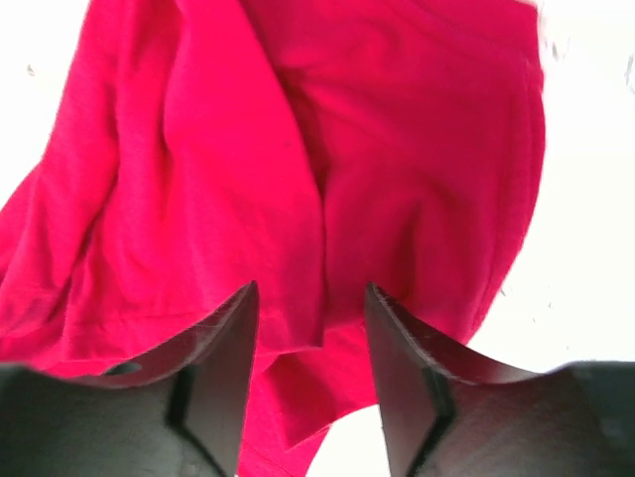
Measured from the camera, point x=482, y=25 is 131 millimetres away.
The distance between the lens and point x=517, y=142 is 131 millimetres.
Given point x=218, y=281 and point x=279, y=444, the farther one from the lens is point x=279, y=444.
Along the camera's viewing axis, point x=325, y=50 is 152 millimetres out.
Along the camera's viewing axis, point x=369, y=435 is 187 millimetres out.
